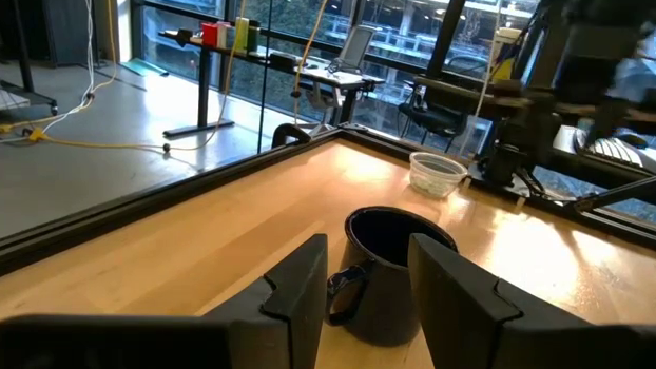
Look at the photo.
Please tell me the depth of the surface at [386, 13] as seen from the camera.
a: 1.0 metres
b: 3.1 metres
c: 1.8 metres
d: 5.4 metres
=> b
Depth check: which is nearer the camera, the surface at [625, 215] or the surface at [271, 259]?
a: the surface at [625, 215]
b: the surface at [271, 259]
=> b
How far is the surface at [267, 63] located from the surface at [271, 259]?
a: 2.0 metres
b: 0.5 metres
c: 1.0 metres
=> a
